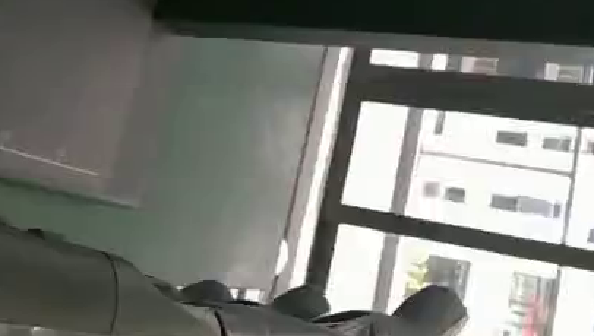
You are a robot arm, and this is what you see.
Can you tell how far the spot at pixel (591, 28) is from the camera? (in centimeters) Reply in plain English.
The image puts the spot at pixel (591, 28) at a depth of 37.6 centimetres.
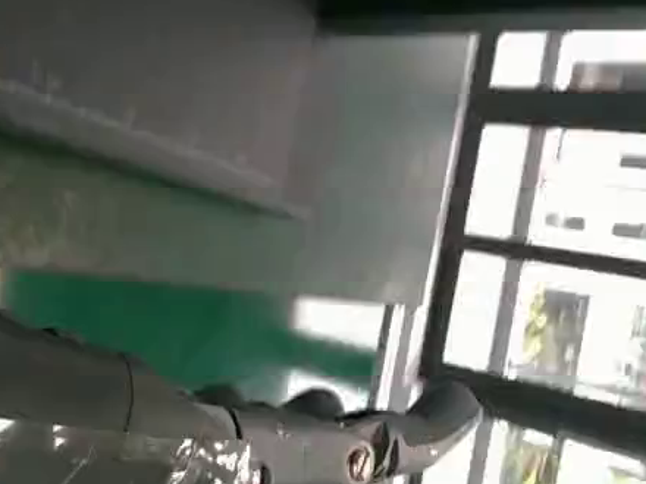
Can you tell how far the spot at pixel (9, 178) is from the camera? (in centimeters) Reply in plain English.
The image puts the spot at pixel (9, 178) at a depth of 32.0 centimetres.
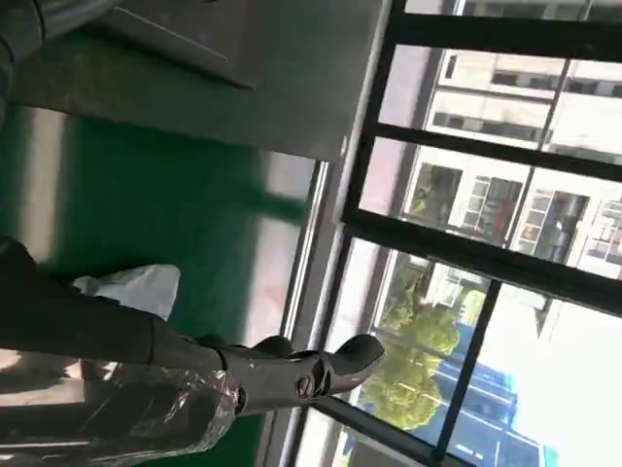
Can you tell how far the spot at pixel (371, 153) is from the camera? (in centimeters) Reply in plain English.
The image puts the spot at pixel (371, 153) at a depth of 274.6 centimetres.
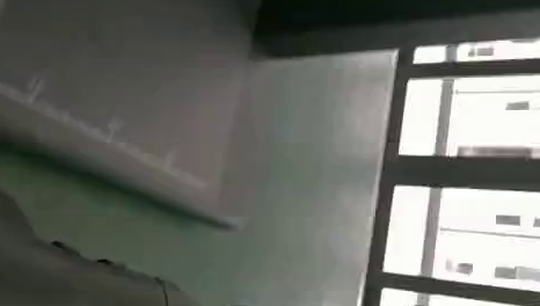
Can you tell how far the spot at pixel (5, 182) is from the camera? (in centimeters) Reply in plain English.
The image puts the spot at pixel (5, 182) at a depth of 27.3 centimetres.
